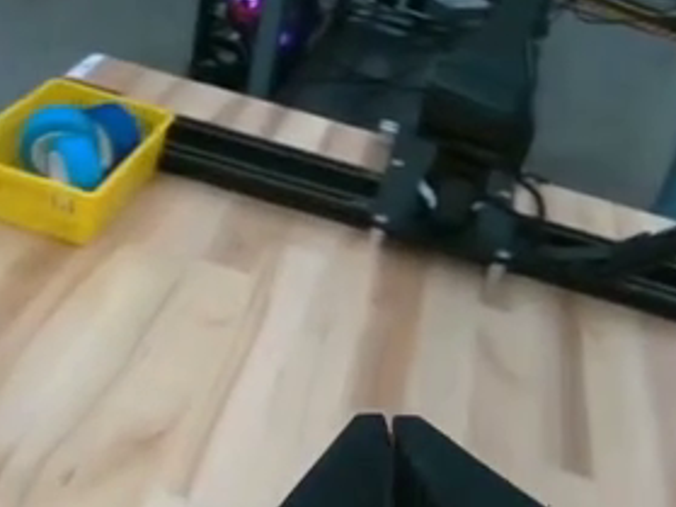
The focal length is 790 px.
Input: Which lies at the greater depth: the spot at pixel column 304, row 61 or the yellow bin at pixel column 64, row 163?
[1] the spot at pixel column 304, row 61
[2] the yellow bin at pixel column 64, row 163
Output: [1] the spot at pixel column 304, row 61
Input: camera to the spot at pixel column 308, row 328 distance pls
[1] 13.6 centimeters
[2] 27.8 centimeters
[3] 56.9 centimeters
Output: [3] 56.9 centimeters
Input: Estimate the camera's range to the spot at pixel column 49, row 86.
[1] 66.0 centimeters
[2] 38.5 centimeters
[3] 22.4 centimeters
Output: [1] 66.0 centimeters
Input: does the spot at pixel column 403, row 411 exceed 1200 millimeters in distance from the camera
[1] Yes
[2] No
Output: [2] No
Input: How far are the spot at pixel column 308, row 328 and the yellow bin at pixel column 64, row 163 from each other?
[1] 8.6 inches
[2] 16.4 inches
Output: [1] 8.6 inches
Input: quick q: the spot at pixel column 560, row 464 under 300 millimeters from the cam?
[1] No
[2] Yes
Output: [1] No
